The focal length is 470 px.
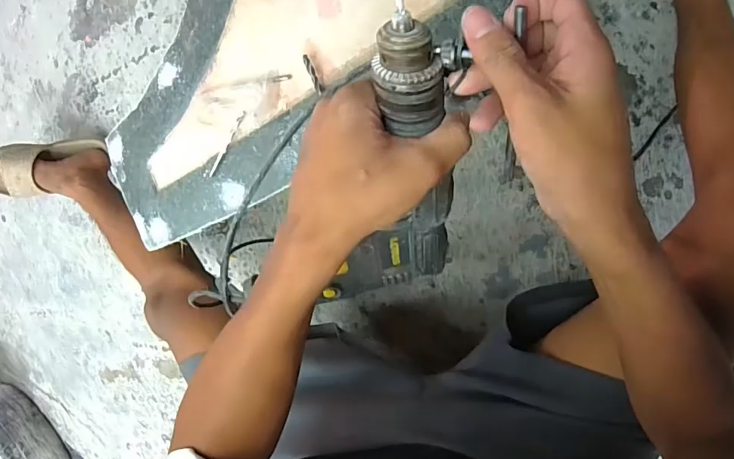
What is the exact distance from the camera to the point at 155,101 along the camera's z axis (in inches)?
21.75

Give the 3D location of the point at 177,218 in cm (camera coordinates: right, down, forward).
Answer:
(-25.0, -1.9, 58.5)

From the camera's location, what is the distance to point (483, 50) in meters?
0.221

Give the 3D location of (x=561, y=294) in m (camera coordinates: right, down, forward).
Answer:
(0.207, 0.062, 0.459)

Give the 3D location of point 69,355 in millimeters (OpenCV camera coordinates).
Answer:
(-795, 328, 1032)

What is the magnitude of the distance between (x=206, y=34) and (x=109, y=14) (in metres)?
0.444

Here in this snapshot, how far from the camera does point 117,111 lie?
0.798 metres

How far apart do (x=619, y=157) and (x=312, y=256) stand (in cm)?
17.9

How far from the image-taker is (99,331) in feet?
3.153

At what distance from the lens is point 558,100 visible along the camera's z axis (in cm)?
19.9

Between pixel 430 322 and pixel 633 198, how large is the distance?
0.540 meters

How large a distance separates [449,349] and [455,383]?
31.5 cm

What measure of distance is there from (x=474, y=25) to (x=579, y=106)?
0.069m

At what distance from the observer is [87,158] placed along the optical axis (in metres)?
0.751

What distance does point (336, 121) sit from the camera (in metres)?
0.269

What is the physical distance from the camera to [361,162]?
26.4cm

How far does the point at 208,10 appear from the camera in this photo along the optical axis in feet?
1.655
